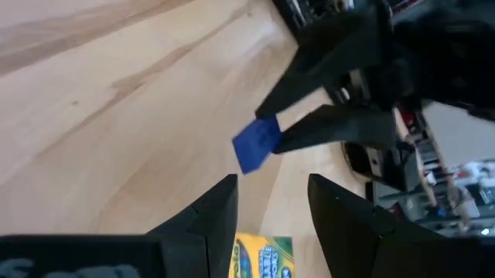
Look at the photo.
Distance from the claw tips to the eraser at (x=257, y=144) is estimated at 0.030 m.
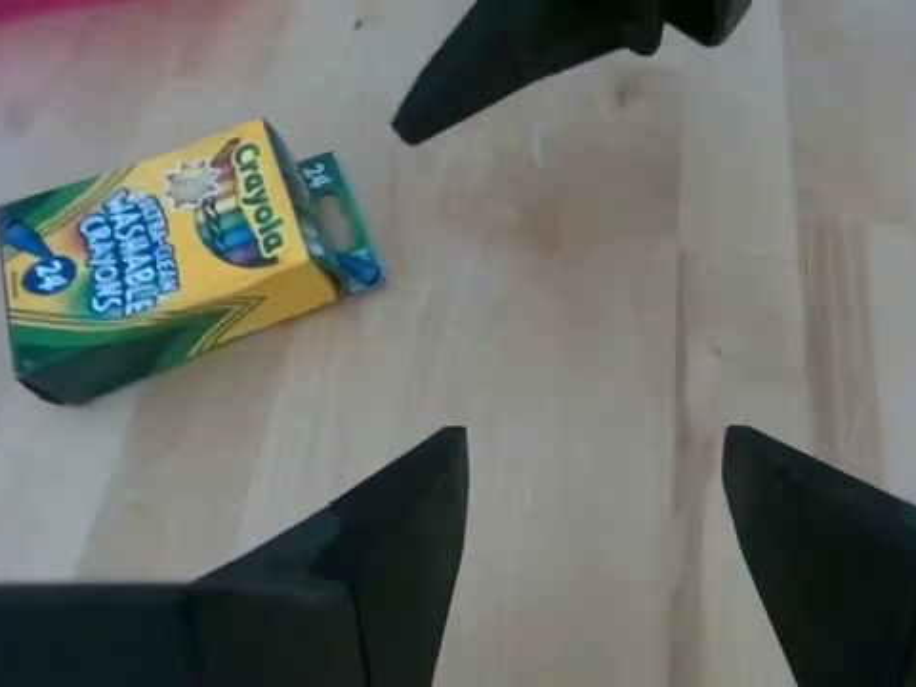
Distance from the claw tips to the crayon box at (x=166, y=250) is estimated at 0.179 m.
